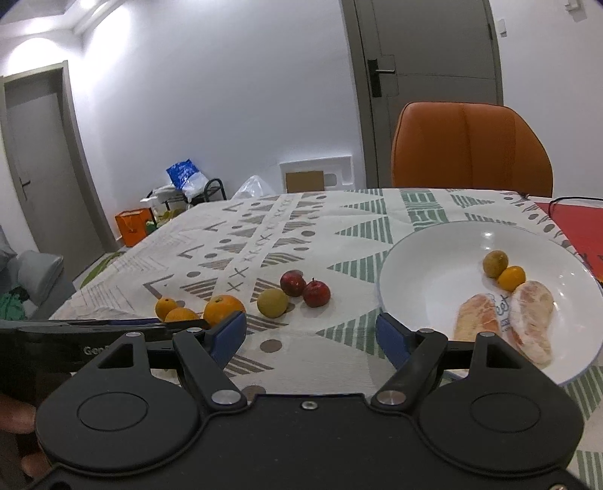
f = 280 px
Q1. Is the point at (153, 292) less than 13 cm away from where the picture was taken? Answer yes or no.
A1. no

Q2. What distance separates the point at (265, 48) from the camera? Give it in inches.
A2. about 54.7 in

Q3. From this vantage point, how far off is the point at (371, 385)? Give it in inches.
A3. about 6.8 in

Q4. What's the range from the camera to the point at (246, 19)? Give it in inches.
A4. about 50.9 in

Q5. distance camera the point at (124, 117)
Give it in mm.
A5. about 1815 mm

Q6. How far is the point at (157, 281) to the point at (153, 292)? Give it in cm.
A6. about 2.0 cm

